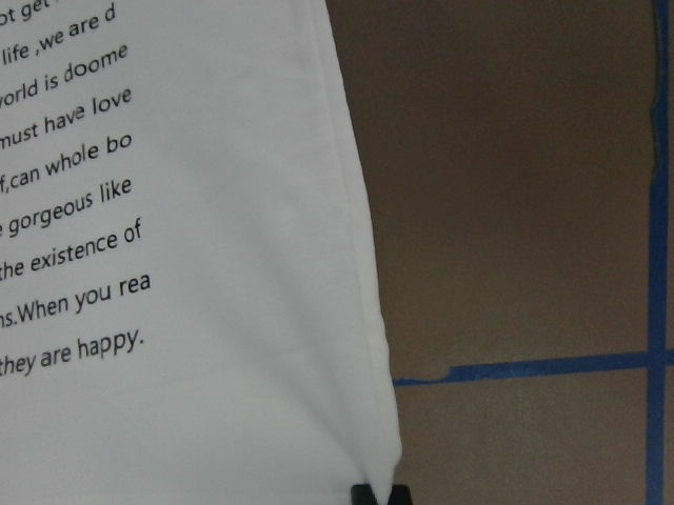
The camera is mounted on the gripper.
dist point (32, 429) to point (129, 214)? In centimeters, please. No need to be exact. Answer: 11 cm.
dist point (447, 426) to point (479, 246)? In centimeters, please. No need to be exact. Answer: 11 cm.
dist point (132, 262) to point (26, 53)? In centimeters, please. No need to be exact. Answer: 13 cm.
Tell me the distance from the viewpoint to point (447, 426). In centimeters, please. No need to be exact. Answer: 30 cm.
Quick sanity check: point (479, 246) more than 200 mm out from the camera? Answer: Yes.
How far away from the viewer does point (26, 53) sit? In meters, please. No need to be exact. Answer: 0.25 m.
